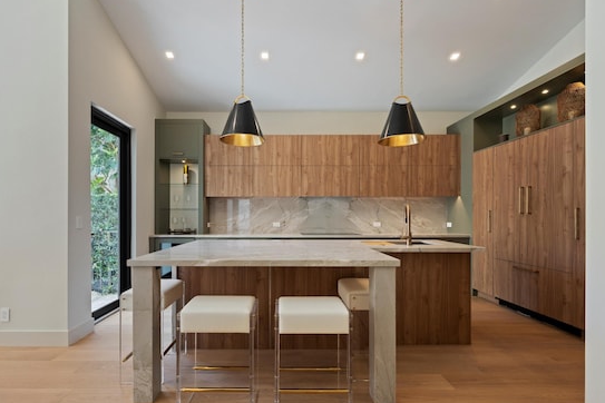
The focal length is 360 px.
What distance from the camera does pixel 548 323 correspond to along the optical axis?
12.4 feet

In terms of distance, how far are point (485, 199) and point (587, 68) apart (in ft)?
9.90

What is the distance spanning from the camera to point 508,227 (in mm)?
4268

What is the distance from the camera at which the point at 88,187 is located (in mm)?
3192

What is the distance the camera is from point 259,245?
2840mm

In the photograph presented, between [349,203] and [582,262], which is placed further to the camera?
[349,203]

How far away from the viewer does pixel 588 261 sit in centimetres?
189

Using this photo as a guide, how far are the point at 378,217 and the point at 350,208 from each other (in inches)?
17.7

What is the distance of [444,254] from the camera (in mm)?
3189

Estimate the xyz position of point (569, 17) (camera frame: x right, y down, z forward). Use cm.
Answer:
(272, -188, 387)

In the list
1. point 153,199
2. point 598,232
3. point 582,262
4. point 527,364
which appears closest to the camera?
point 598,232

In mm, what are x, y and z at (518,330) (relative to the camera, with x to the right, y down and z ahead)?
(2053, 1230, 3545)

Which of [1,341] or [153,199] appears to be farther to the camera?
[153,199]

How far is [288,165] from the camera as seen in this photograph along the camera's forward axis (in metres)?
5.15

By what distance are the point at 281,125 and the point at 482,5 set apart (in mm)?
2878

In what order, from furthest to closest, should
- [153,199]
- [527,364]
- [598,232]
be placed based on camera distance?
[153,199] > [527,364] > [598,232]

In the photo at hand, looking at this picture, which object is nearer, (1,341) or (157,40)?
(1,341)

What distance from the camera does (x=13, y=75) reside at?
288cm

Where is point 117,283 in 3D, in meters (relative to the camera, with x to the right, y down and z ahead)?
(-2.21, 0.98, 4.13)

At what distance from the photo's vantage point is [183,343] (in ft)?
9.35

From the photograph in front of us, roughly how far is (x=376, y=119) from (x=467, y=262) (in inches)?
117

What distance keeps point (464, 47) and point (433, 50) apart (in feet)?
1.06

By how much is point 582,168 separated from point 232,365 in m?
3.36
